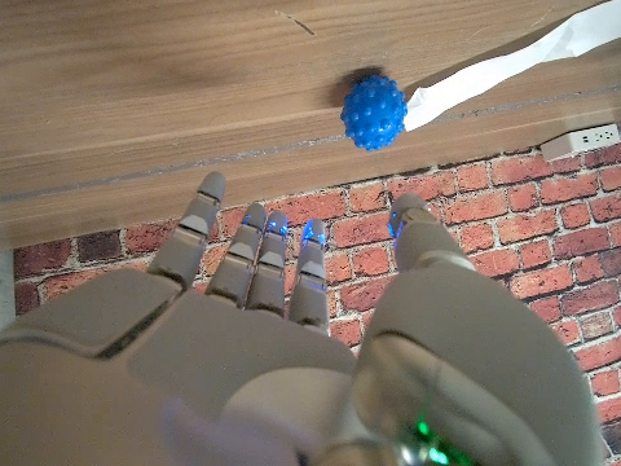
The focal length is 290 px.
The blue ball located at (375, 111) appears at a camera distance of 25.0 centimeters.
Width-wise, the blue ball located at (375, 111) comes in at 5.6 centimeters.
